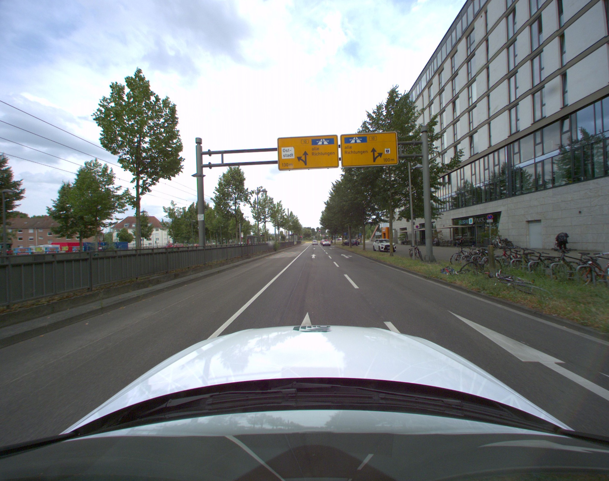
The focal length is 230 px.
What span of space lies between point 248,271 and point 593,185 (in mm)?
23076

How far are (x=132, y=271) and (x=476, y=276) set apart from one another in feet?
33.8

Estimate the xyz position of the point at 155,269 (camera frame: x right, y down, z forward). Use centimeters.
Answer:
(-524, 104, 782)

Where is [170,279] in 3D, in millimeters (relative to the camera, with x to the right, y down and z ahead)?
(-5030, 1444, 8287)

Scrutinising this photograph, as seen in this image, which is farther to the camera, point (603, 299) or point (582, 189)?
point (582, 189)

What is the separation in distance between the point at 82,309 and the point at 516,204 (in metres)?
29.5

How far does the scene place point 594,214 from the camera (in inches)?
602

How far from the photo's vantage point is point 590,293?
5.08m

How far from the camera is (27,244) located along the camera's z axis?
259 feet

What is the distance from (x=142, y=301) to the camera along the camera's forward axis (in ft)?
19.7

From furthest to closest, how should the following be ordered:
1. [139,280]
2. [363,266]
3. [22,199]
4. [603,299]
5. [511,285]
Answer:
1. [22,199]
2. [363,266]
3. [139,280]
4. [511,285]
5. [603,299]

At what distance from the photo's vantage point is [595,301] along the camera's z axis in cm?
462

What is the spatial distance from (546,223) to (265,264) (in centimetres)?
2264

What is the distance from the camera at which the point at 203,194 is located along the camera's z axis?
11615 millimetres

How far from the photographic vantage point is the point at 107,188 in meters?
18.0

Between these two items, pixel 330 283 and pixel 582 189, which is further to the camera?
pixel 582 189

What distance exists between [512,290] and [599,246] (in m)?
17.3

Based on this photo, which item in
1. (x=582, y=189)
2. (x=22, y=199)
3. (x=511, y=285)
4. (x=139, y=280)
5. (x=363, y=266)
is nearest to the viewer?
(x=511, y=285)

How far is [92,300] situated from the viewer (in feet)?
17.6

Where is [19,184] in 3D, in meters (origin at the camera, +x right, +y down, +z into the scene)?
(-26.47, -4.93, 20.82)

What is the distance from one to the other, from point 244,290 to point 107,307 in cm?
316

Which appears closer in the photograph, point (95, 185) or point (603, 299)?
point (603, 299)

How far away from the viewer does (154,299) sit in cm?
612
